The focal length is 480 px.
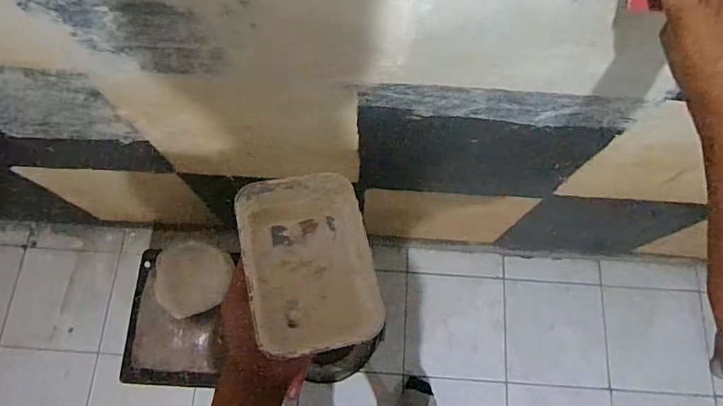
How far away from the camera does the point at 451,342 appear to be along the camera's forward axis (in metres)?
1.40

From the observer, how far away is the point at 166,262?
100.9 centimetres

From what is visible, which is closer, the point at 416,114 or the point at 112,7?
the point at 112,7

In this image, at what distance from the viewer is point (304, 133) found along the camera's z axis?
33.33 inches

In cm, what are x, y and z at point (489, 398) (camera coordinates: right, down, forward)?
(36.0, 55.2, 136.5)

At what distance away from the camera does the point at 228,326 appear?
453 mm

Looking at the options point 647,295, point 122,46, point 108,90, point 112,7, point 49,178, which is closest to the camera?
point 112,7

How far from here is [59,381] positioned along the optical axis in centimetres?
132.5

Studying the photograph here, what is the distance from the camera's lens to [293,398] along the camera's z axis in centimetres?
130.2

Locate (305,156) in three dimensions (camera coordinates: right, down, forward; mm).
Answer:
(-104, -87, 906)

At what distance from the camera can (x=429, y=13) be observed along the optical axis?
1.688ft

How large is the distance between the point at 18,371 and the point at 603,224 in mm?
1690

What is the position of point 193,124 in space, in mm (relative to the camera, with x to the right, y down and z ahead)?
(-290, -135, 835)

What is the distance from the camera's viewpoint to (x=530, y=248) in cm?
147.4

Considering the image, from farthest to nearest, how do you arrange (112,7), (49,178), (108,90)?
(49,178) → (108,90) → (112,7)

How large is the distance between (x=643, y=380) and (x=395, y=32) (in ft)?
4.27

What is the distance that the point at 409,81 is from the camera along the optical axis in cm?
63.9

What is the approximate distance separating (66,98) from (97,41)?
18.2 cm

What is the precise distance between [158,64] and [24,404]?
45.97 inches

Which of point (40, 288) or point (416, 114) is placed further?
point (40, 288)

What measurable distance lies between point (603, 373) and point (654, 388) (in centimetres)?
13.0

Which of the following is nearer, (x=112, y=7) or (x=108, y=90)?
(x=112, y=7)

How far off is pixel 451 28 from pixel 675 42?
0.22m
